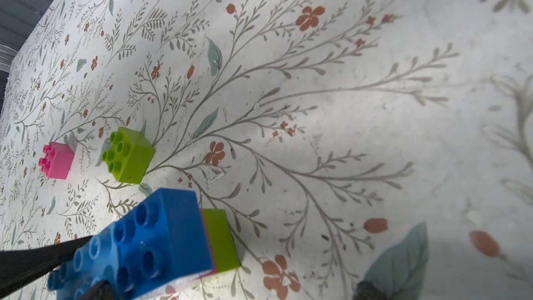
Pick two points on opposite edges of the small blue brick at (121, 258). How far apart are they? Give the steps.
Real size ≈ 3.1 cm
Endpoints: (109, 224), (136, 297)
Size in pixels = √((136 − 109)² + (297 − 224)²) = 78 px
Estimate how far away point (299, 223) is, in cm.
11.8
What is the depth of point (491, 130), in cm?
8.4
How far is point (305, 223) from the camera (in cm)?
11.7
